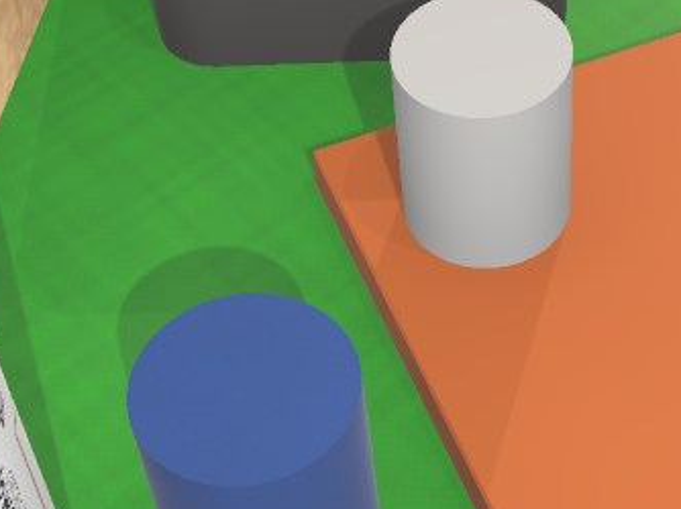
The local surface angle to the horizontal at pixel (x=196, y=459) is 0°.
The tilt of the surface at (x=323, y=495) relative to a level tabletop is 90°.
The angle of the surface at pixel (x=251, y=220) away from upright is 90°.
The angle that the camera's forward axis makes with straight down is 39°.
